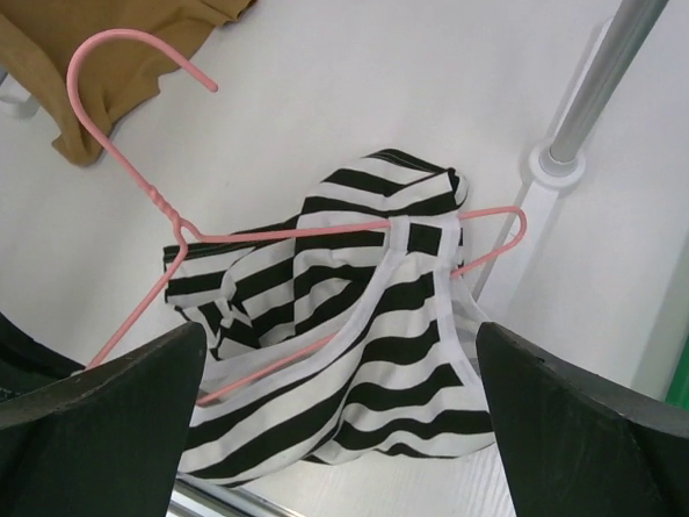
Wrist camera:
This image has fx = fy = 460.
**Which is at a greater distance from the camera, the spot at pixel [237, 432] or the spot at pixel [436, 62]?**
My answer is the spot at pixel [436, 62].

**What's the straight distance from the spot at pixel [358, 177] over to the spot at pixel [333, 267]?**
10.5 centimetres or so.

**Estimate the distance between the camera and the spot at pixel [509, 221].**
I'd estimate 46.4 centimetres.

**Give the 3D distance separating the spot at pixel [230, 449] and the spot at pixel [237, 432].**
About 1.3 centimetres apart.

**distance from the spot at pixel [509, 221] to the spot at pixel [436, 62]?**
roughly 20.8 centimetres

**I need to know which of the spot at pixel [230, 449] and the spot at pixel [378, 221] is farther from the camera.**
My answer is the spot at pixel [378, 221].

